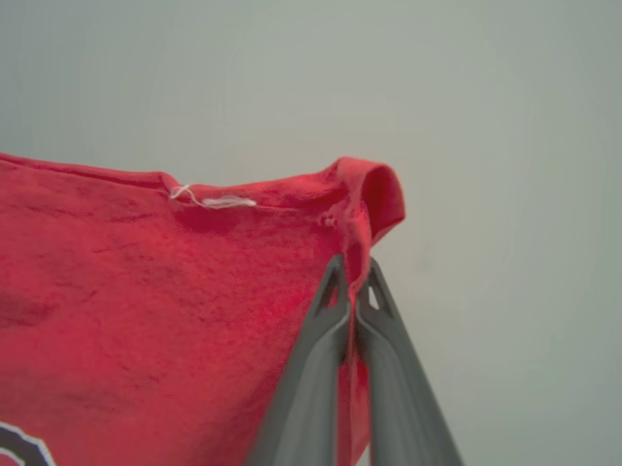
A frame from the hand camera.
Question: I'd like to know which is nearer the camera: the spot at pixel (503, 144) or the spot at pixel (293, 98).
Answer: the spot at pixel (503, 144)

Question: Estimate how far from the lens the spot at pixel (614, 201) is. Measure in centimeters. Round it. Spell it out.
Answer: twenty-three centimetres

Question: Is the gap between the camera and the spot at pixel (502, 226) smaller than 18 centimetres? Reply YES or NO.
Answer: NO

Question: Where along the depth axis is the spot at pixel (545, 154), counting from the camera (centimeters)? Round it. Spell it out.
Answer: twenty-three centimetres

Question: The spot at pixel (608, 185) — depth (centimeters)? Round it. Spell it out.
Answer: twenty-two centimetres

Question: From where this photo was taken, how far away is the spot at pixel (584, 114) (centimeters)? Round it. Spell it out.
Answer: twenty-three centimetres

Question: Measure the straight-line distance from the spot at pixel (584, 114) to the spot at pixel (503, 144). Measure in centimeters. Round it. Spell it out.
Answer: six centimetres

